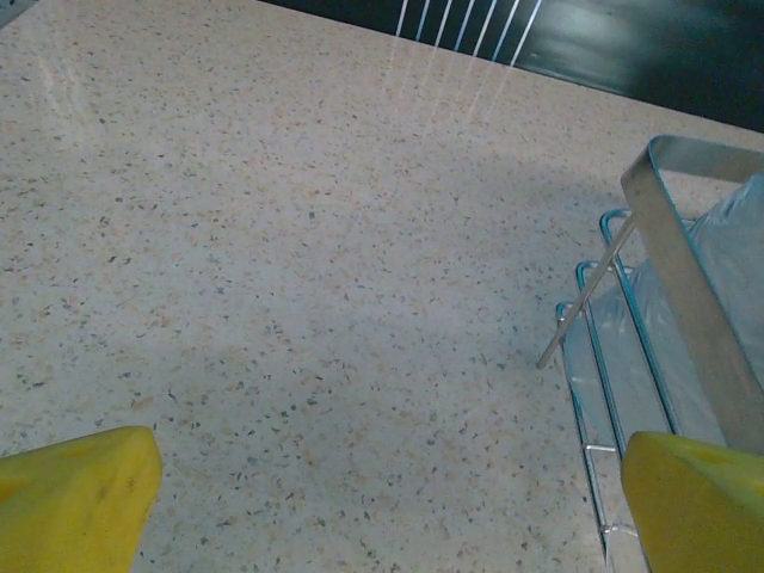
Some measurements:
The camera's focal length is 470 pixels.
- left or right of the jaws: the dish rack @ (728, 379)
= right
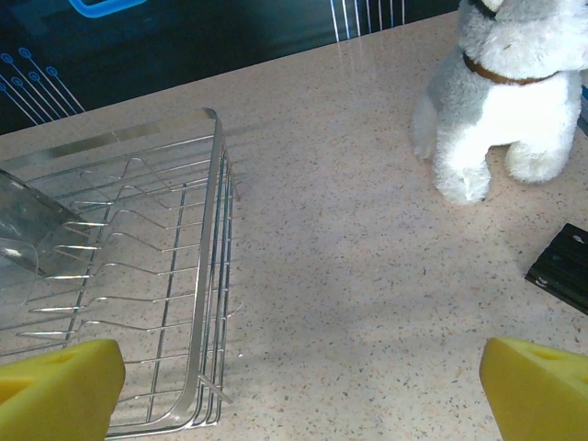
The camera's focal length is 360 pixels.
- left or right of the jaws: the rack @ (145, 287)
= left
